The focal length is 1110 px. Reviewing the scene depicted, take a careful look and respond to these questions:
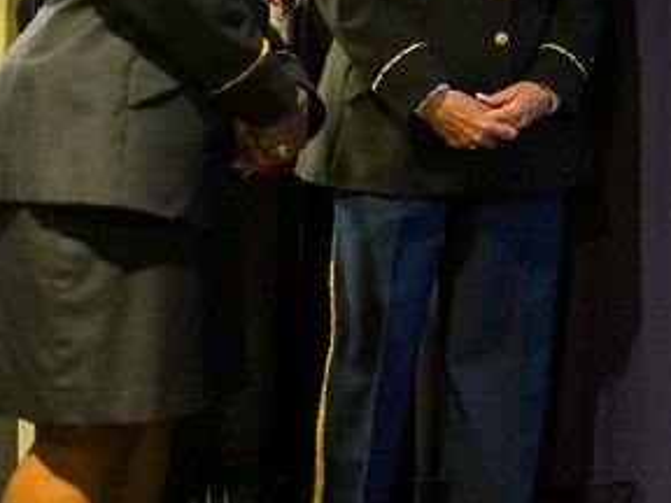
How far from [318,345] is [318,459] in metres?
0.43

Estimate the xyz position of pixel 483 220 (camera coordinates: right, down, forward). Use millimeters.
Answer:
(228, -48, 1716)

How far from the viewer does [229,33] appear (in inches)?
48.2

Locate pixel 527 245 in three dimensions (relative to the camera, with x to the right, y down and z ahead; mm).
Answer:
(302, -8, 1744)

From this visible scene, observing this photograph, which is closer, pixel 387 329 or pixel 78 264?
pixel 78 264

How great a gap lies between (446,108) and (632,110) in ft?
1.52

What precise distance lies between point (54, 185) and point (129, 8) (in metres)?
0.20

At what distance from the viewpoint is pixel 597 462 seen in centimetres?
196

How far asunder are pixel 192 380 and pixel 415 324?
0.51 metres

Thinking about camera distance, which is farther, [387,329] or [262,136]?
[387,329]

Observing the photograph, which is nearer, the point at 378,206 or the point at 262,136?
the point at 262,136

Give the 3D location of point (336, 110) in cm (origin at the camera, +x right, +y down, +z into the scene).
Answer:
(0, -22, 173)

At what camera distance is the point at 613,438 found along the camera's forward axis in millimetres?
1956

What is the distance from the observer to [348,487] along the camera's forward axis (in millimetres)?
1721

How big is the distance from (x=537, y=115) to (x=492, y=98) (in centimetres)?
7

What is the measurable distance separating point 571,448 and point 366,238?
0.59 m

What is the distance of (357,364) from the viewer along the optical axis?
1.71 meters

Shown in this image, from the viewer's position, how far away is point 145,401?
1.24 m

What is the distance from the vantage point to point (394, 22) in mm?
1632

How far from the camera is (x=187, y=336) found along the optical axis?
1273 millimetres

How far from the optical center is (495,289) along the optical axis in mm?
1738
